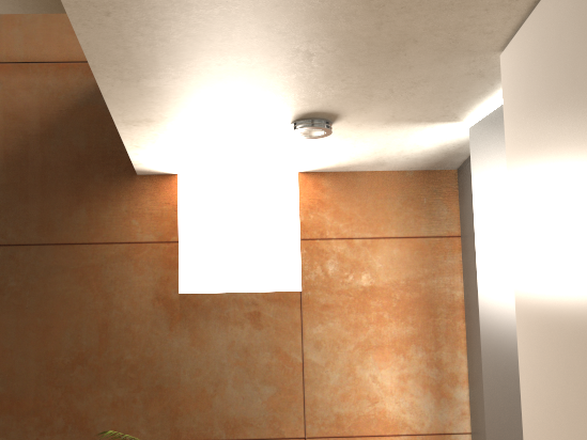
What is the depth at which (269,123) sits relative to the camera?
395 centimetres

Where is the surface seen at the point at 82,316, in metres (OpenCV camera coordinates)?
(-1.02, 0.47, 4.57)

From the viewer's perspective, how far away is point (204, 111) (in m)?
3.77

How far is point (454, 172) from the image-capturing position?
15.8 feet

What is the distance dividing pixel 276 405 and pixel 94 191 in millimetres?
1382

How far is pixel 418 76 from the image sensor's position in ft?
11.3

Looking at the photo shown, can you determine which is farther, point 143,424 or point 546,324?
point 143,424

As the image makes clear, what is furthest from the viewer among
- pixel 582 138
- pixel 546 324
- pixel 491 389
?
pixel 491 389

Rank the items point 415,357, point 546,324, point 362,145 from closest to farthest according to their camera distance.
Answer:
point 546,324
point 362,145
point 415,357

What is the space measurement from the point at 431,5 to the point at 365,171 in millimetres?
1971

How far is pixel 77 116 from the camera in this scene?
4762mm

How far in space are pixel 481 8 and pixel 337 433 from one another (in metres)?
2.36

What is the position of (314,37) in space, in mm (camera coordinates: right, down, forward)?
(68, -579, 3068)

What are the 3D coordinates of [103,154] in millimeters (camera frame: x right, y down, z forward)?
(-947, -325, 4731)

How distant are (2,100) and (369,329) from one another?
215 centimetres

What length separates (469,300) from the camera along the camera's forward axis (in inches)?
179

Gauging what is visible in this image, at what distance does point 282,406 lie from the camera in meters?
4.53

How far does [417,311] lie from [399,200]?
0.56 m

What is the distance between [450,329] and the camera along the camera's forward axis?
4655 millimetres

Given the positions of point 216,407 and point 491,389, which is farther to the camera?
point 216,407

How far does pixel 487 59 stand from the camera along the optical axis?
3.31 m

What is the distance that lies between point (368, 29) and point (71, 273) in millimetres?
2237
